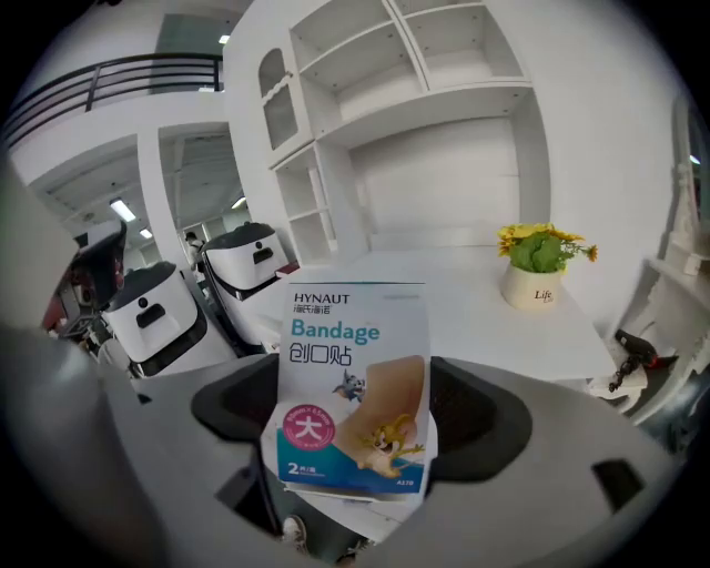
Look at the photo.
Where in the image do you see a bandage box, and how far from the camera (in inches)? column 357, row 333, 3.2 inches
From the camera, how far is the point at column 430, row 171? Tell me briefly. Maybe 23.5 inches.
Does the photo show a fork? no
